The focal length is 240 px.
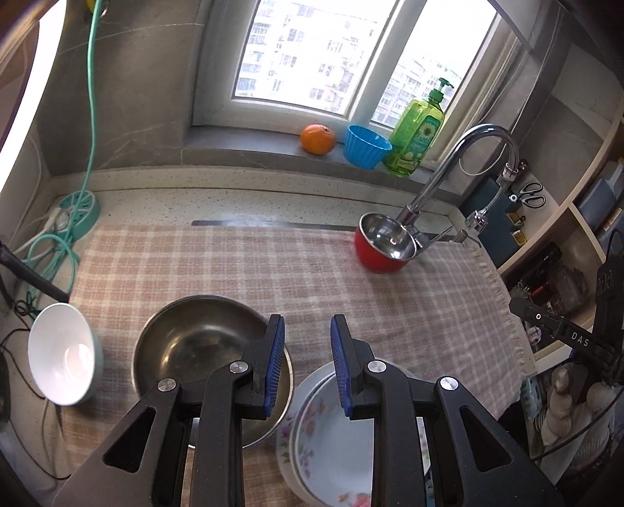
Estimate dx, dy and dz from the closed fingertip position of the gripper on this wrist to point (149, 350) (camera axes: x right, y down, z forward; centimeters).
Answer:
(-14.3, 4.8, 4.1)

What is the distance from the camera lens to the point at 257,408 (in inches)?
2.54

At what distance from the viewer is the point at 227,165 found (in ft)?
1.424

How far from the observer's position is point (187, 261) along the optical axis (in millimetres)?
306

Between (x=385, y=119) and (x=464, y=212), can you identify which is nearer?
(x=385, y=119)

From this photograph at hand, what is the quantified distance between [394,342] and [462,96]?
76.0cm

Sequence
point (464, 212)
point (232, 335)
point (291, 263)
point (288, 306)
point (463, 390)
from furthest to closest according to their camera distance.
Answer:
point (464, 212) > point (291, 263) > point (288, 306) > point (232, 335) > point (463, 390)

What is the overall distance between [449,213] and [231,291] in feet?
2.391

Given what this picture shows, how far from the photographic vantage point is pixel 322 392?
0.677 feet

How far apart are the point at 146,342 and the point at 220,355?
0.254 ft

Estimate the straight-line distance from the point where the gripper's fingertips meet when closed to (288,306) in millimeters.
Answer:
187

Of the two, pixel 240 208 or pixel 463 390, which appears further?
pixel 240 208

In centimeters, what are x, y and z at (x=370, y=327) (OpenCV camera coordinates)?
(9.0, 9.8, 32.7)

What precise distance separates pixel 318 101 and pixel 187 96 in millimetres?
317

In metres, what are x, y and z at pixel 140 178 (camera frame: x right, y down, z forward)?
(-0.334, -0.162, 0.376)

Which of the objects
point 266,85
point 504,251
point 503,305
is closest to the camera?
point 266,85

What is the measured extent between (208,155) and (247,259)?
0.236 meters

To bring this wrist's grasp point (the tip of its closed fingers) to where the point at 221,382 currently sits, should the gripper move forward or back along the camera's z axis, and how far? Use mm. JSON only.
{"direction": "back", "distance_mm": 61}

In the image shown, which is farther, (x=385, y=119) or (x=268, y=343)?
(x=385, y=119)

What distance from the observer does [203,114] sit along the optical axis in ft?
1.392

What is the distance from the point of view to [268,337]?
0.100 metres

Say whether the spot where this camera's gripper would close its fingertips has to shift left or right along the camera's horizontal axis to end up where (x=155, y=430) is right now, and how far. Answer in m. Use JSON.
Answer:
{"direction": "left", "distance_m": 0.042}

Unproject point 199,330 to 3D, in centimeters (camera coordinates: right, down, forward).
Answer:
(-10.6, 7.0, 21.3)

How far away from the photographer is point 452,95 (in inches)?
20.94

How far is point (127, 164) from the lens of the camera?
352 mm

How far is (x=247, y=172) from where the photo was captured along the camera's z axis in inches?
17.59

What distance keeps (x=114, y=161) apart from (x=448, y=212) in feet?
3.050
